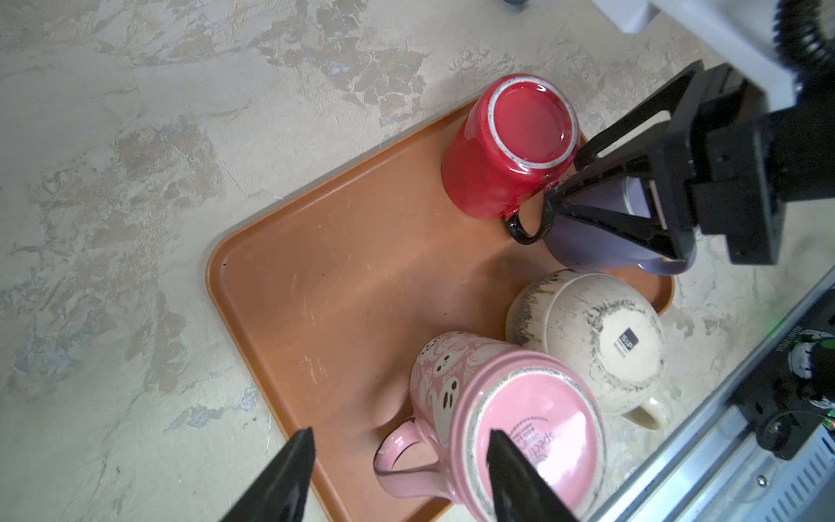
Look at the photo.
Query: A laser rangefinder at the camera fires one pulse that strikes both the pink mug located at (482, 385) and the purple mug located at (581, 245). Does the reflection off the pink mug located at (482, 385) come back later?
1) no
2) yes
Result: 1
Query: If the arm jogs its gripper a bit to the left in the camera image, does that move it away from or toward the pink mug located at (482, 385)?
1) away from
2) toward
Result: 1
